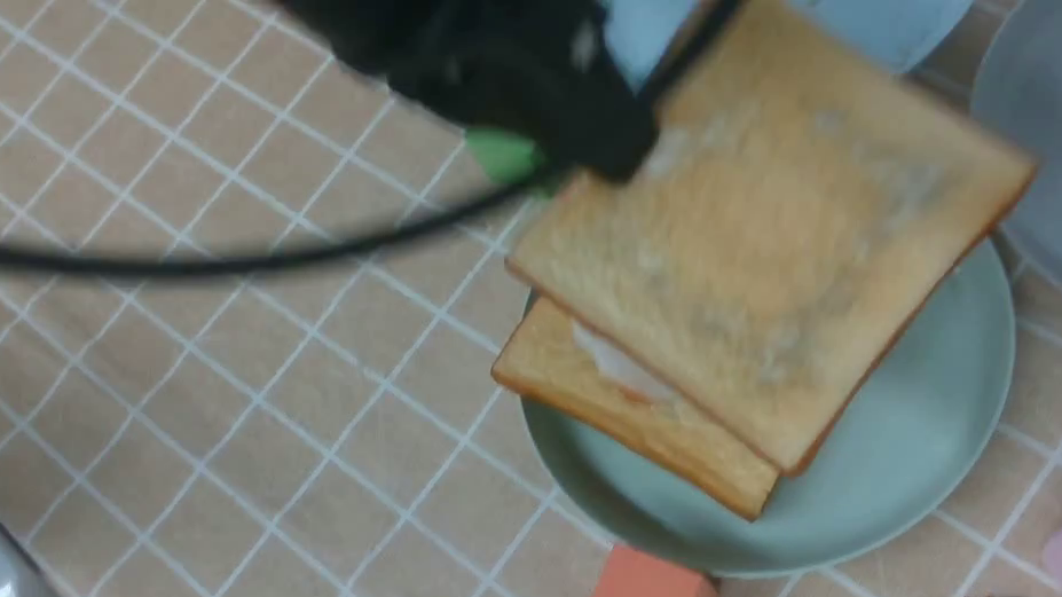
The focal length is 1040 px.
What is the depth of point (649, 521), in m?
0.399
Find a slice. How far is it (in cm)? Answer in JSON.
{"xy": [752, 267], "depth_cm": 30.6}
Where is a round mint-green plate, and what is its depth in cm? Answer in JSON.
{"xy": [914, 427], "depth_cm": 38.6}
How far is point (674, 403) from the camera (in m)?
0.390
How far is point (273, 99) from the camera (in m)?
0.532
